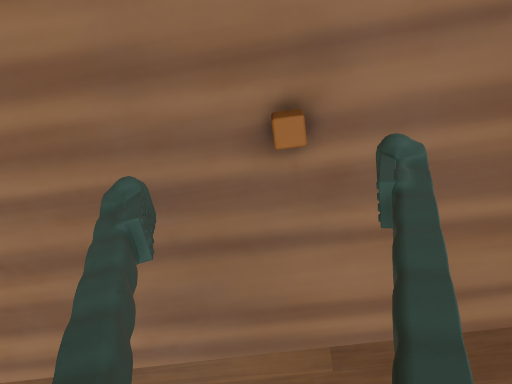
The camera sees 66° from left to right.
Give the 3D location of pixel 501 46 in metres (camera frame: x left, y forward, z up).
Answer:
(-0.131, 0.211, 0.077)

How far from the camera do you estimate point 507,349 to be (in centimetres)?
132.0

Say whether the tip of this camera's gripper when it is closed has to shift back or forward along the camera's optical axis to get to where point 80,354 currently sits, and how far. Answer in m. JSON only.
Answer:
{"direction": "back", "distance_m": 0.090}

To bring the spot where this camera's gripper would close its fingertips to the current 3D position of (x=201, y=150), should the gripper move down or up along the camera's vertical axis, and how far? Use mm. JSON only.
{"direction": "up", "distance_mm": 20}

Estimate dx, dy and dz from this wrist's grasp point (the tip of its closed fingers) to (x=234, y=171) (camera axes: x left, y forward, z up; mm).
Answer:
(16, 72, 8)

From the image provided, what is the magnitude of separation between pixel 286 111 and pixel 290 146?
21 millimetres

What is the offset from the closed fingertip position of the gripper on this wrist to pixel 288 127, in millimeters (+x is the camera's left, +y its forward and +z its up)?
(-15, 41, 30)

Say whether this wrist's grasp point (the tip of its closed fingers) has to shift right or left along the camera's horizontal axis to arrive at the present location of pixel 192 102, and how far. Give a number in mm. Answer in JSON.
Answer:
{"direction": "left", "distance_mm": 39}

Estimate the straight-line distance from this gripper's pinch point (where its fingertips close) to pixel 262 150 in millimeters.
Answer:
69

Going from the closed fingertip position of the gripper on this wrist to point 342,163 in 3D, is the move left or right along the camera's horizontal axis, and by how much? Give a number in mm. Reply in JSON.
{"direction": "right", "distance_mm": 50}

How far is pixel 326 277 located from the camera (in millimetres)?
276

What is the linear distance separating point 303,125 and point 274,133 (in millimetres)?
16

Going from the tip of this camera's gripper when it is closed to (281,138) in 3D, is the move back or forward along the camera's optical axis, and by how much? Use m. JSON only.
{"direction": "forward", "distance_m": 0.043}

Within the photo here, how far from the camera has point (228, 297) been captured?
0.937ft

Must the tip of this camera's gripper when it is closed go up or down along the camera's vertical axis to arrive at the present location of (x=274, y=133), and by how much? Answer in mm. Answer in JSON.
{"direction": "up", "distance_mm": 27}

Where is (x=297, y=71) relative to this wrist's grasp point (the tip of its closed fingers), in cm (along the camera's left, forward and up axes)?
(-2.1, 4.6, 6.2)

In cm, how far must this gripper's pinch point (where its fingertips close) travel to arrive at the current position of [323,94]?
8.0

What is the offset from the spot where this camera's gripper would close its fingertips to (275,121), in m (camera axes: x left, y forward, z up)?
(-0.008, 0.040, 0.033)

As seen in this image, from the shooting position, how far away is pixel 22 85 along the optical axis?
0.23 m

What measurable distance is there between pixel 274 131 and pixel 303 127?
0.02 meters
